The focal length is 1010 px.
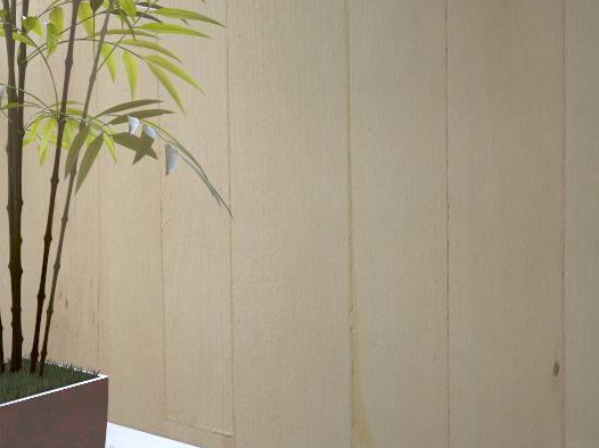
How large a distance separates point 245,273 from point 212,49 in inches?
16.6

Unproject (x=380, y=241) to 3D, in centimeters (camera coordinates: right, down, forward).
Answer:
(13, 3, 169)

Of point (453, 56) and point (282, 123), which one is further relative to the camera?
point (282, 123)

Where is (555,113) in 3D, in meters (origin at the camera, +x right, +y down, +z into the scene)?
(0.37, -0.16, 1.50)

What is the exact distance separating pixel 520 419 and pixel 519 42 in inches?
22.1

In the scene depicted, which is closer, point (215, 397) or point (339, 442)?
point (339, 442)

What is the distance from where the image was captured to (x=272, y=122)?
1.80m

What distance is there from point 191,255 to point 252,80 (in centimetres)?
37

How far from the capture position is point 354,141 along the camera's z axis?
67.0 inches

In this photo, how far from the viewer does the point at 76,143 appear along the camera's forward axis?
1312 millimetres

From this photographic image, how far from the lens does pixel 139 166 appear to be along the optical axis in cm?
201

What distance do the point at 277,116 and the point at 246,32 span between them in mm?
168

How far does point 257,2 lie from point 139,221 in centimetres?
52

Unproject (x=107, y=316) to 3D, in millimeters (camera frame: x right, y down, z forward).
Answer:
(-404, 196, 2105)

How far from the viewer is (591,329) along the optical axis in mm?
1497

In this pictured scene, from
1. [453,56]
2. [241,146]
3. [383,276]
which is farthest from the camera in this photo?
[241,146]

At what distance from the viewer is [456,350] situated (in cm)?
163

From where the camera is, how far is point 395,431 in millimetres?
1708

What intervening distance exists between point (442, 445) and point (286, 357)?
323 millimetres

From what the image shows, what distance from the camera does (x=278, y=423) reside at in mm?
1856

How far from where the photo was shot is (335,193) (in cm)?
173

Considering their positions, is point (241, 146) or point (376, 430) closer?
point (376, 430)

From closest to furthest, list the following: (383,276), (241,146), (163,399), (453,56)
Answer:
(453,56)
(383,276)
(241,146)
(163,399)
